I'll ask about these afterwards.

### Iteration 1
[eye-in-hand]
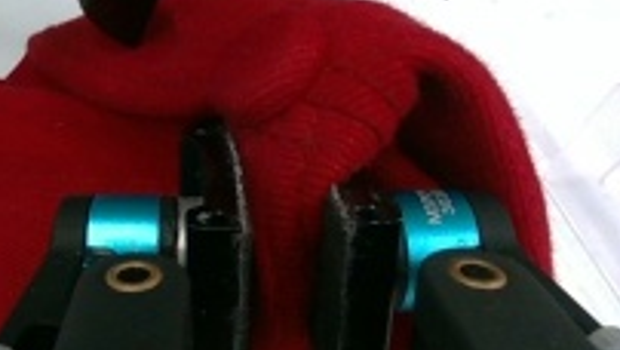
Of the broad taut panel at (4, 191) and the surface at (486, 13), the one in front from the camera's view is the broad taut panel at (4, 191).
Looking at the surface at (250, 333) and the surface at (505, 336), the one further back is the surface at (250, 333).
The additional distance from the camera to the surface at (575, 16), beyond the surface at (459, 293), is 0.38 meters.

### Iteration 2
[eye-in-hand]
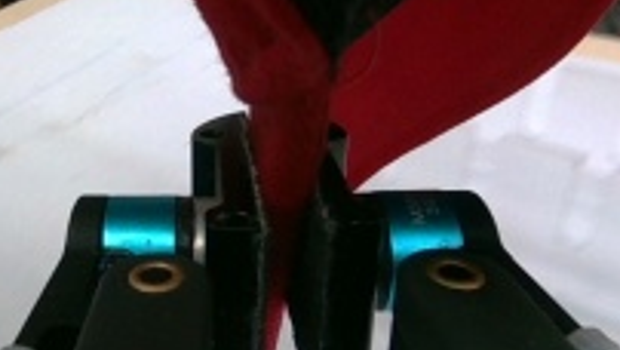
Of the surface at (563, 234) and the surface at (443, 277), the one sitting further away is the surface at (563, 234).
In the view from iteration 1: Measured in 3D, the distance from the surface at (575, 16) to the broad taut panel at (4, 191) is 0.41 meters.
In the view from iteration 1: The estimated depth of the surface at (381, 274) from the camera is 0.09 meters.
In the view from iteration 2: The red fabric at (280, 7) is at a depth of 0.07 meters.
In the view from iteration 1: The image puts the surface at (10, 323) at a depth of 0.07 meters.
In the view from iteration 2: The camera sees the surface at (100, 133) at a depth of 0.41 meters.
